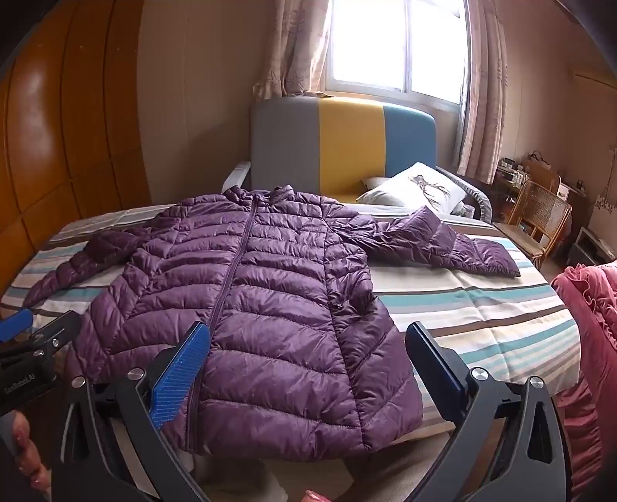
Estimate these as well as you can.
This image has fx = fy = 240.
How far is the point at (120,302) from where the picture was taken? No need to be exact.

26 cm

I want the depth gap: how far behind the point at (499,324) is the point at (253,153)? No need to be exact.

87 cm

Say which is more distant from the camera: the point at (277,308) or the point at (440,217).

The point at (440,217)

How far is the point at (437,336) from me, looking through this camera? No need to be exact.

27 cm

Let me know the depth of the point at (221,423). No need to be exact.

15 cm

